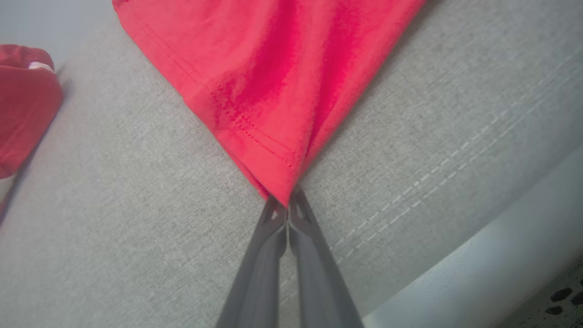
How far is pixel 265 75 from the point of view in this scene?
0.400ft

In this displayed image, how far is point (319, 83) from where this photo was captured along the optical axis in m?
0.11

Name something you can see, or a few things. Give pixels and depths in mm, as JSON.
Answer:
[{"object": "garment", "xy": [273, 91], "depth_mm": 120}]

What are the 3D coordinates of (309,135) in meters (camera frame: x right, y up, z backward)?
(0.009, 0.011, -0.105)

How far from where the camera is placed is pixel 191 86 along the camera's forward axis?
0.432 feet

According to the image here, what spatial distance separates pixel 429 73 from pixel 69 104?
0.911ft

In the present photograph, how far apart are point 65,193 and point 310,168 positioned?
17.1 centimetres

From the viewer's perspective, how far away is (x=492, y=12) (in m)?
0.10

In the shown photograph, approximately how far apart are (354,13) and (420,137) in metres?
0.07

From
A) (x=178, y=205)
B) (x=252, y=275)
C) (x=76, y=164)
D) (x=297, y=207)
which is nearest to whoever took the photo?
(x=252, y=275)

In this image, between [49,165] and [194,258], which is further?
[49,165]

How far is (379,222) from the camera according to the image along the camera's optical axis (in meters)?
0.10

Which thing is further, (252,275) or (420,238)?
(420,238)

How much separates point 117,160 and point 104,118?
0.143 feet

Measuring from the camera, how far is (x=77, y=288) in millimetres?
121

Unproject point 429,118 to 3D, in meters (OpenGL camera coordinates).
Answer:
(0.064, 0.018, -0.100)

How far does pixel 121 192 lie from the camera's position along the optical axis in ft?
0.43

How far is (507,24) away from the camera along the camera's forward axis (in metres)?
0.10
